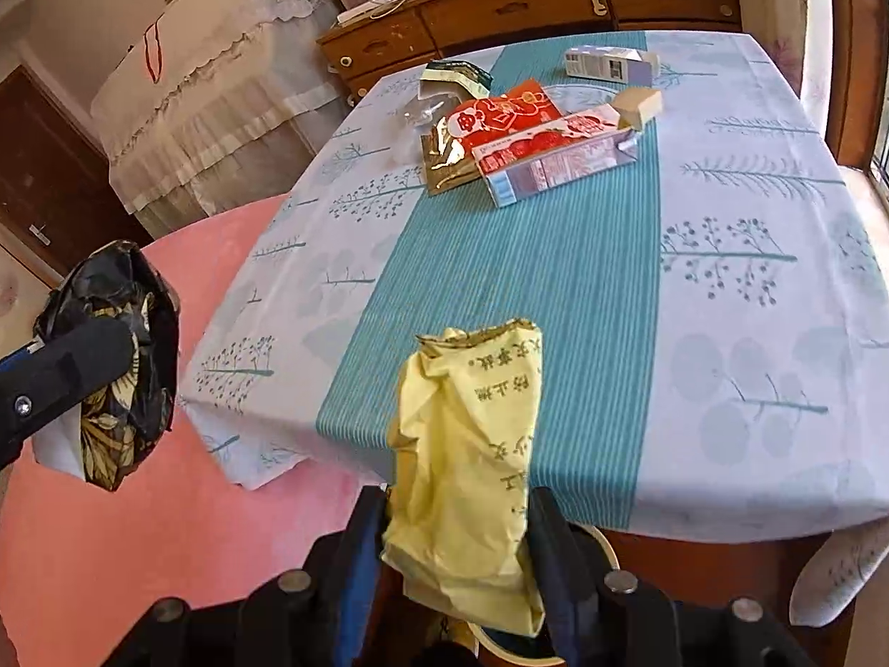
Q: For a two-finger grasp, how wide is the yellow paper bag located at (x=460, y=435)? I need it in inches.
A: 1.2 in.
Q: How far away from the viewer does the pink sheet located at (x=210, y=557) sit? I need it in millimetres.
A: 477 mm.
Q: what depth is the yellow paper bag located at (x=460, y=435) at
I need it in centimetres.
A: 10.0 cm.
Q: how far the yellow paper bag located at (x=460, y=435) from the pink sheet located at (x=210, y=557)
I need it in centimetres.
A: 54.3 cm.
